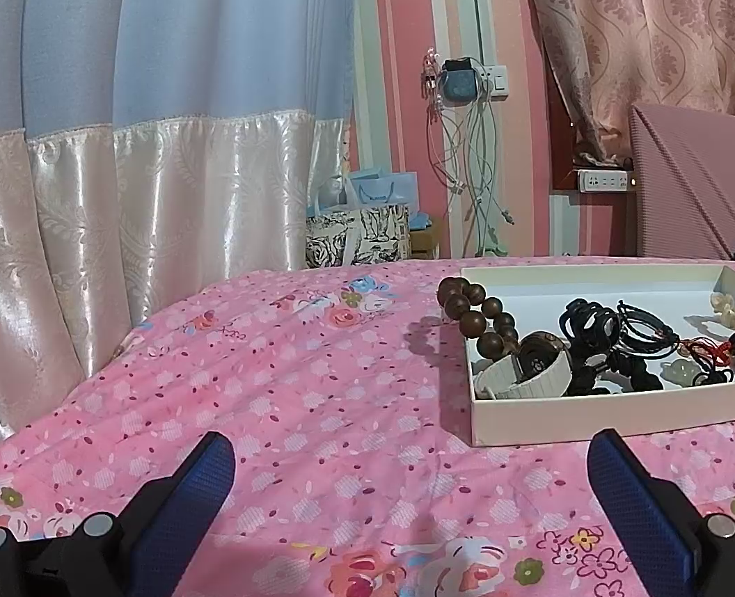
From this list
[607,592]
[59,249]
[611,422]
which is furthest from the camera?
[59,249]

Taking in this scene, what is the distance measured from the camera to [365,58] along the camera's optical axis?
3.508 ft

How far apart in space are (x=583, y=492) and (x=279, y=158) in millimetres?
616

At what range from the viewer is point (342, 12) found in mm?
988

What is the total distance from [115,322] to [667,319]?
57.8cm

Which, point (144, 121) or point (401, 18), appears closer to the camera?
point (144, 121)

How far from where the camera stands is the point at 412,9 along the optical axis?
0.991 m

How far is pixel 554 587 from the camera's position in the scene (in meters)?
0.138

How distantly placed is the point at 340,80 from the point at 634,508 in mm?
1211

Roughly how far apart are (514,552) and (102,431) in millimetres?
264

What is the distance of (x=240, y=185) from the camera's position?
0.635 metres

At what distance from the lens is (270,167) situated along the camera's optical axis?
25.41 inches

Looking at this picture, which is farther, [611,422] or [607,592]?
[611,422]

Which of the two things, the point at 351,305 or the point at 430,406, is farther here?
the point at 351,305

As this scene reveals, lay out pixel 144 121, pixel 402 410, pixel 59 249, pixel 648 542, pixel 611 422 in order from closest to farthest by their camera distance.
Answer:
pixel 648 542, pixel 611 422, pixel 402 410, pixel 59 249, pixel 144 121

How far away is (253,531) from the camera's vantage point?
0.624 ft

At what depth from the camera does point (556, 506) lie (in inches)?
7.15

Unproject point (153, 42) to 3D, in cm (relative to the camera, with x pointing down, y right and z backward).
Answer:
(-31.4, -27.0, -41.3)

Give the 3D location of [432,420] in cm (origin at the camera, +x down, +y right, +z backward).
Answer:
(7.8, 4.1, -26.6)

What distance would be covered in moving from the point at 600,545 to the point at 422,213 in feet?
3.373

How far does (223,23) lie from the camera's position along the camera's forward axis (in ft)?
1.696

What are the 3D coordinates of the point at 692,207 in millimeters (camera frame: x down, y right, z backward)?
(-256, 857, -889)

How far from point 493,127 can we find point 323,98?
1.533ft
